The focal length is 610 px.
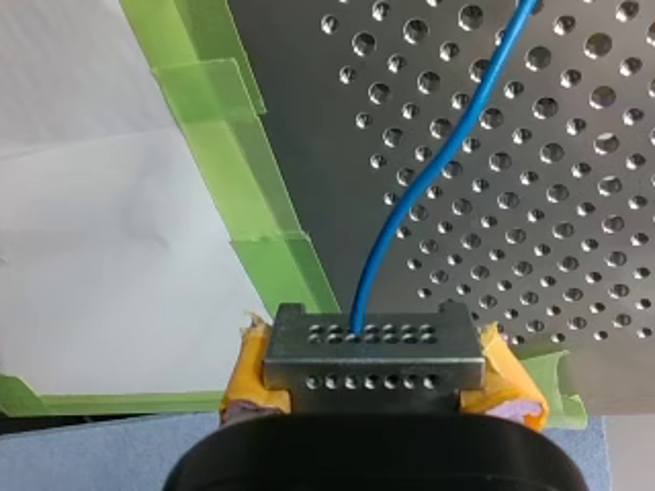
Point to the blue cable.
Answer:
(416, 191)

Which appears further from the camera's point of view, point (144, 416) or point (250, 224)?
point (144, 416)

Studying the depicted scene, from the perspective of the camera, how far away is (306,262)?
0.319 meters

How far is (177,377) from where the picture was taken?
1.402 feet

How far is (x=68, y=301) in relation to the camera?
15.69 inches

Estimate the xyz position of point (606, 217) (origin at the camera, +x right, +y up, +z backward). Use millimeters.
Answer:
(119, 12, -259)

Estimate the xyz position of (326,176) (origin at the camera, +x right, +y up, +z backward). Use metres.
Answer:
(0.000, 0.031, -0.279)

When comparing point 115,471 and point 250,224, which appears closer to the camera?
point 250,224

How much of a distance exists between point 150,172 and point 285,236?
0.072 meters

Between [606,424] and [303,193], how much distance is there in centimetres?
30.8

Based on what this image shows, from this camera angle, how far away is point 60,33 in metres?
0.268

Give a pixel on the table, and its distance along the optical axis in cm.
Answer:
(641, 205), 25.2 cm

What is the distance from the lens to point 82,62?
275 millimetres

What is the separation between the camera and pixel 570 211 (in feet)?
0.855

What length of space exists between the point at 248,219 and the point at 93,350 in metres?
0.191

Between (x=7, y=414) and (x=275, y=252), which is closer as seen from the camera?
(x=275, y=252)

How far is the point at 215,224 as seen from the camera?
316 millimetres

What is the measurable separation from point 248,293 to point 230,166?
86 millimetres

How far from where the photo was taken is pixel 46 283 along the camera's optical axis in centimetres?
39.3
